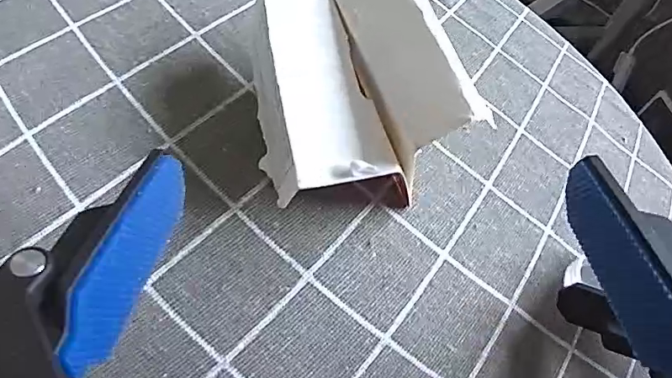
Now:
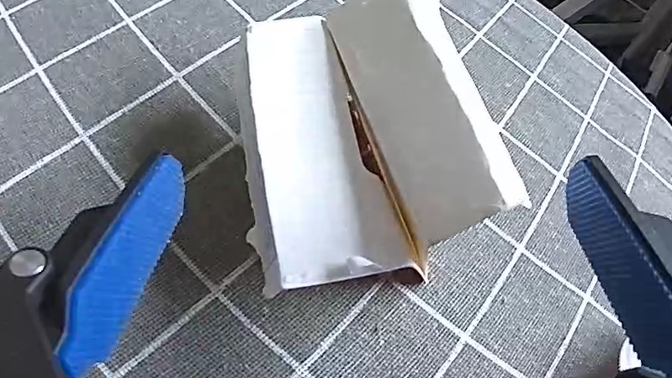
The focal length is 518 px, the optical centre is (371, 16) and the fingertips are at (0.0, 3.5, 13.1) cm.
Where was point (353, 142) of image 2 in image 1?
[352, 76]
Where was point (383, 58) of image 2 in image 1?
[375, 11]
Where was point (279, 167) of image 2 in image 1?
[294, 94]
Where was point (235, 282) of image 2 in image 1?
[250, 200]
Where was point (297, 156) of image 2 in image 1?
[307, 85]
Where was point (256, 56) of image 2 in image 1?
[273, 9]
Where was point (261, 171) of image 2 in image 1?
[277, 97]
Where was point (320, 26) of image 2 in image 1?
out of view
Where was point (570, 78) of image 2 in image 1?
[530, 51]
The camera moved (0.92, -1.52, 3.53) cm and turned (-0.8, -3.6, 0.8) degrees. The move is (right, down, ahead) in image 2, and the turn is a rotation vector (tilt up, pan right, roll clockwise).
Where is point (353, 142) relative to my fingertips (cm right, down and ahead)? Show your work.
Same point in image 1: (352, 76)
Lens distortion: small
With the camera's turn undone = (352, 76) rotated by (0.8, 3.6, -0.8) degrees = (385, 69)
Shift in y = 69 - 142 = -73 px
Pixels from centre = 69 - 16 = 53 px
Depth = (focal length * move down - pixels from centre * move ahead) / shift = (518 * (-1.52) - 53 * 3.53) / (-73) = (-787.36 - 187.09) / (-73) = -974.45 / (-73) = 13.3 cm
Right of the camera = (x - centre x) * depth / focal length = (353 - 371) * 13.3 / 518 = -0.5 cm
Down from the camera = (y - centre y) * depth / focal length = (142 - 16) * 13.3 / 518 = 3.2 cm
From the fingertips = (right, down, depth) - fingertips = (-0.5, 3.2, 13.3) - (0.0, 3.5, 13.1) = (-0.5, -0.3, 0.2) cm
Would closing now pinch that exact spot? yes
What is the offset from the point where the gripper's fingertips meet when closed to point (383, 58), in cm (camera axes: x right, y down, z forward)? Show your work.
Same point in image 1: (375, 11)
Lens distortion: small
With the camera's turn undone = (375, 11) rotated by (0.8, 3.6, -0.8) degrees = (407, 3)
Shift in y = 3 - 58 = -55 px
Pixels from centre = 3 - 16 = -13 px
Depth = (focal length * move down - pixels from centre * move ahead) / shift = (518 * (-1.52) - (-13) * 3.53) / (-55) = (-787.36 - (-45.89)) / (-55) = -741.47 / (-55) = 13.5 cm
Right of the camera = (x - centre x) * depth / focal length = (383 - 371) * 13.5 / 518 = 0.3 cm
Down from the camera = (y - centre y) * depth / focal length = (58 - 16) * 13.5 / 518 = 1.1 cm
From the fingertips = (right, down, depth) - fingertips = (0.3, 1.1, 13.5) - (0.0, 3.5, 13.1) = (0.3, -2.4, 0.4) cm
Would closing now pinch that exact spot? no
